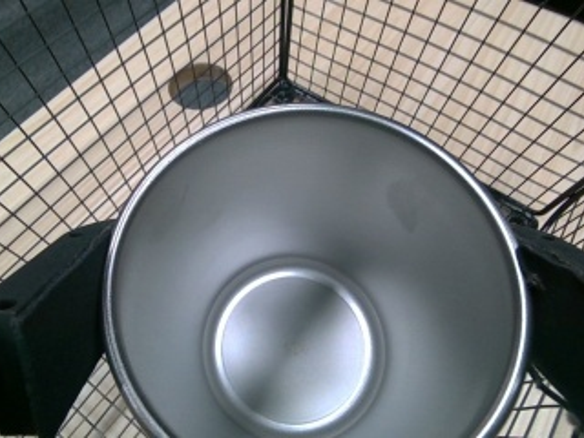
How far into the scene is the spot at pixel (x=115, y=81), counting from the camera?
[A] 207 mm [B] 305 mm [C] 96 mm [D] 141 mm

B

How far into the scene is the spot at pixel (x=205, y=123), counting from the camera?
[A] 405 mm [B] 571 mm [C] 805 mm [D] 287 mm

D

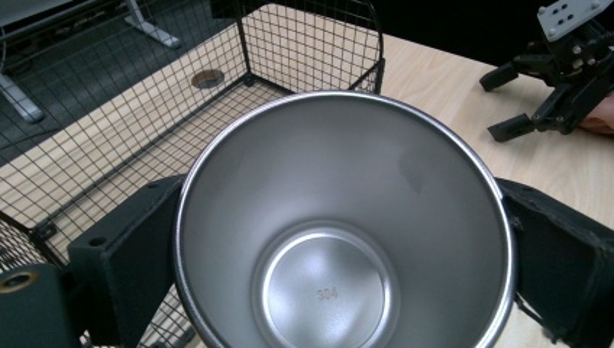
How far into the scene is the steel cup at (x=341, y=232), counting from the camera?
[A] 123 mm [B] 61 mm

A

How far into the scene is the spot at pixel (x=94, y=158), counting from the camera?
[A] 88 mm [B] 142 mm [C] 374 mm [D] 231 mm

C

